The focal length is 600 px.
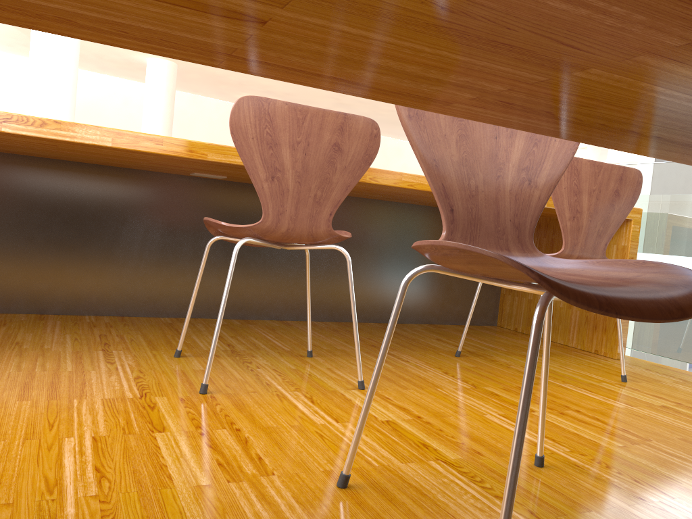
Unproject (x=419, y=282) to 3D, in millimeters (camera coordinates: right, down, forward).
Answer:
(344, 109, 2811)

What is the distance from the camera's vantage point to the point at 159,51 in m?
0.57

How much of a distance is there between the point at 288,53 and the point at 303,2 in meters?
0.13

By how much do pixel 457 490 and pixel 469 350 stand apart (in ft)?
4.34

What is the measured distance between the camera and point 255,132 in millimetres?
1387

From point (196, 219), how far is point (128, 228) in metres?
0.26

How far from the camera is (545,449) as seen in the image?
1222 mm

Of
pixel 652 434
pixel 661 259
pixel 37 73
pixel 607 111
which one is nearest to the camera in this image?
pixel 607 111

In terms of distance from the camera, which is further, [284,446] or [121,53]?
[121,53]

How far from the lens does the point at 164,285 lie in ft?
7.61

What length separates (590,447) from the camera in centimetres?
126

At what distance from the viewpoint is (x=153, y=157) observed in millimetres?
1700

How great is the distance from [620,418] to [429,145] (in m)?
1.00

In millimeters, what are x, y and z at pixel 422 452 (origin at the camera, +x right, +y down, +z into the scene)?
(144, 366, 1138)

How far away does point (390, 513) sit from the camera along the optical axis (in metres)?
0.87

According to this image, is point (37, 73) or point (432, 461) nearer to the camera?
point (432, 461)

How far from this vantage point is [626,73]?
1.64 feet

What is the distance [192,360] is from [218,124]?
31.3 feet

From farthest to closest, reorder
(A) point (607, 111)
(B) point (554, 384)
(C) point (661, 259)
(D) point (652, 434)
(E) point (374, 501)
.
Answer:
(C) point (661, 259)
(B) point (554, 384)
(D) point (652, 434)
(E) point (374, 501)
(A) point (607, 111)

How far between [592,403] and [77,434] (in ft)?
4.25

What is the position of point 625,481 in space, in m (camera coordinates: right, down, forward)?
(0.51, 0.40, 1.09)

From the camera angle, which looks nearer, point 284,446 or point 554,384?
point 284,446

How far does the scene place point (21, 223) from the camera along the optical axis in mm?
2096
